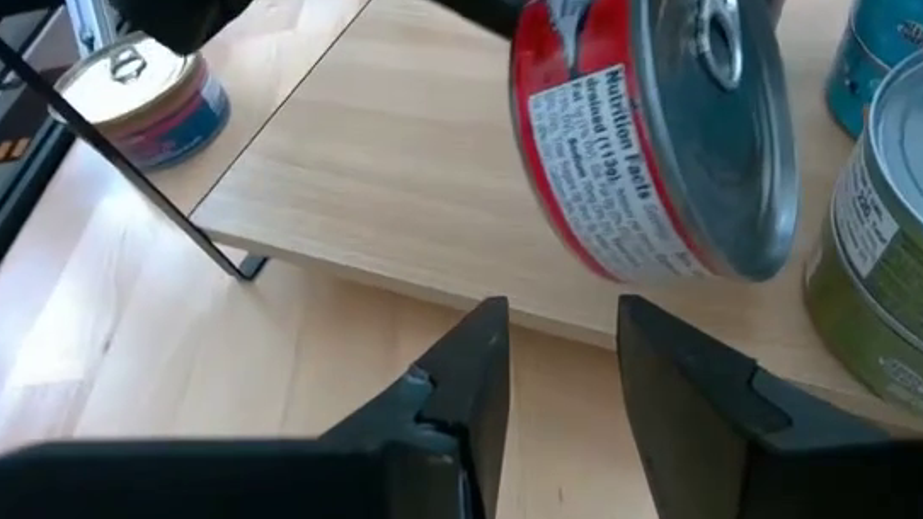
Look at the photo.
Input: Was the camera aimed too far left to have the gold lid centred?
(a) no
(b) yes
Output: a
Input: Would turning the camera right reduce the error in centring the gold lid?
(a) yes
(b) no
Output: b
